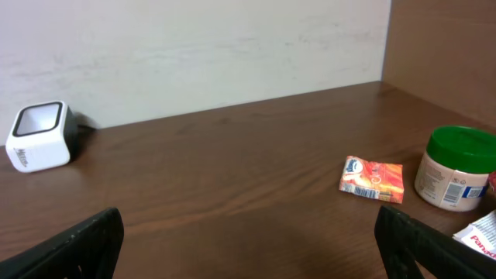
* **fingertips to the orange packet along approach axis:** 21 cm
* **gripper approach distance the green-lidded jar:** 16 cm
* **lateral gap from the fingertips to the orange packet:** right by 17 cm
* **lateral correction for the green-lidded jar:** right
